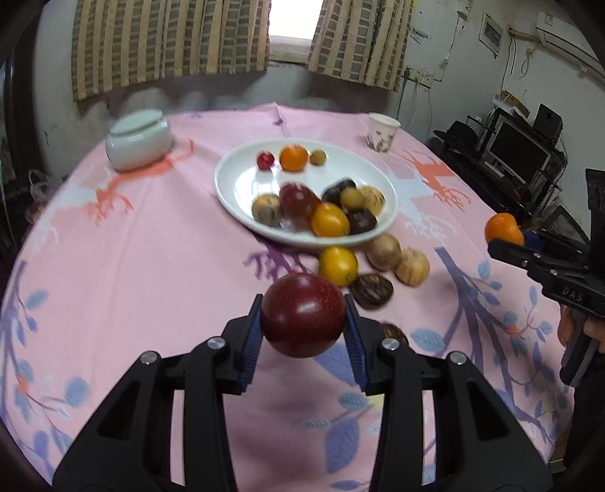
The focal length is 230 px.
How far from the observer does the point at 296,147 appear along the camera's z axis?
34.4 centimetres

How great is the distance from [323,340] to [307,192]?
0.168m

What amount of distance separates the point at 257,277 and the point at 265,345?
0.232ft

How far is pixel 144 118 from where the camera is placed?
29.8 cm

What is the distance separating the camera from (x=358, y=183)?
14.33 inches

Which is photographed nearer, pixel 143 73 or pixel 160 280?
pixel 160 280

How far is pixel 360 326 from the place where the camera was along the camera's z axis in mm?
90

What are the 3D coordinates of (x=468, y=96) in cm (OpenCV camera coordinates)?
(110.5, -95.2, 101.9)

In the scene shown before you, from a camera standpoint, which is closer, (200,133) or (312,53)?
(200,133)

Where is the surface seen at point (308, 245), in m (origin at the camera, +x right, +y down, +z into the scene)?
(0.006, 0.006, 0.235)

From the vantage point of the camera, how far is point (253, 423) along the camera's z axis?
13.2 cm

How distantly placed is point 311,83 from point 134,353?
1.141 metres

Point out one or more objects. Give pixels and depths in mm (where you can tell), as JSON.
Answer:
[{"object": "monitor", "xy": [518, 151]}, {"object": "white oval plate", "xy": [235, 178], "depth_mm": 314}, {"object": "pink patterned tablecloth", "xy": [151, 265], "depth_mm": 208}]

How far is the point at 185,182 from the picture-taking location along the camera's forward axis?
302 mm

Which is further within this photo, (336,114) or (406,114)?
(406,114)

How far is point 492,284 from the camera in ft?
0.845

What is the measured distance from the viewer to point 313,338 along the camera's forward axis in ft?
0.293

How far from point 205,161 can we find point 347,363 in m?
0.365
